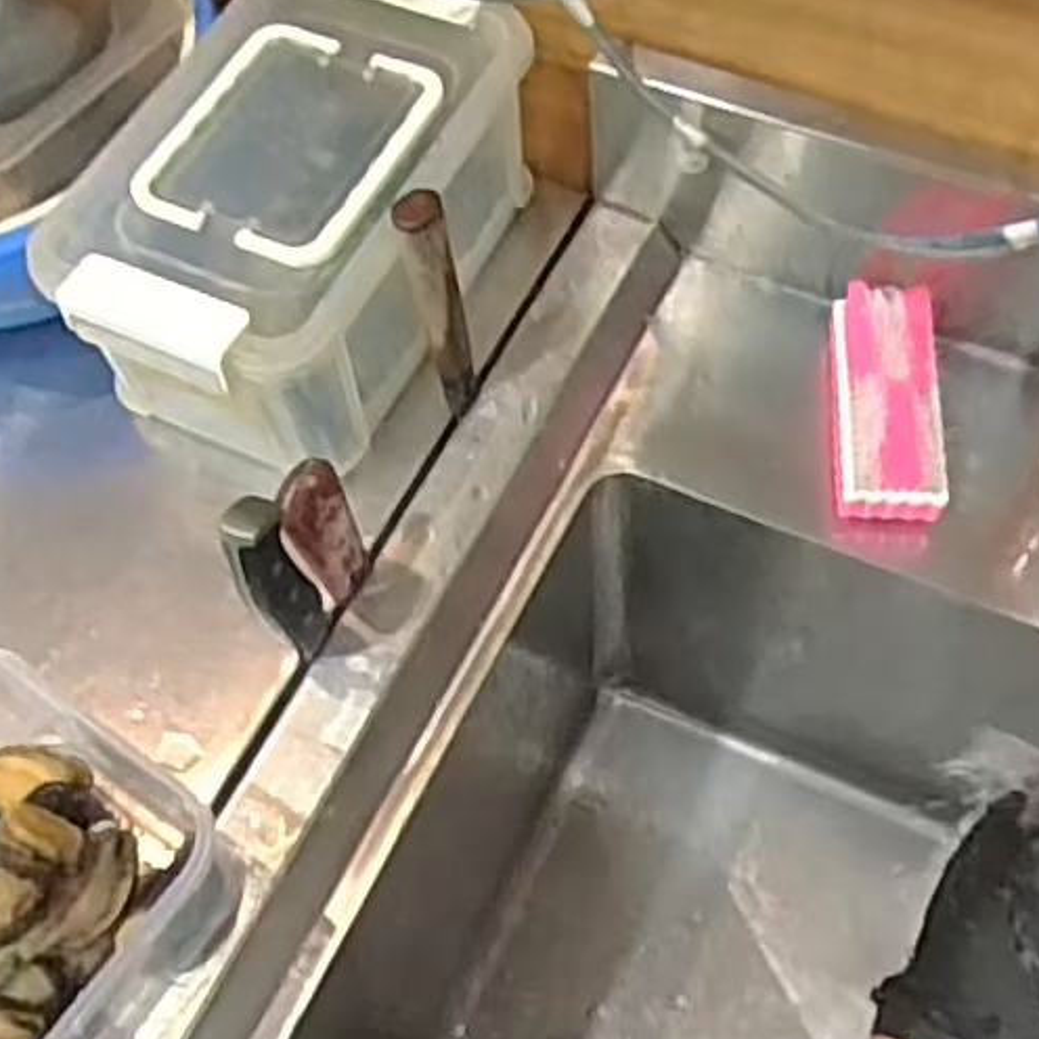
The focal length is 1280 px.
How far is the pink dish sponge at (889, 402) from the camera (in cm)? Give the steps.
Endpoints: (884, 286), (893, 522)
Physical size: about 12.4 cm
Apparent size = sqrt((893 - 884)^2 + (522 - 286)^2) = 236 px
Distance = focal length * physical size / apparent size = 1280 * 12.4 / 236 = 67.3 cm
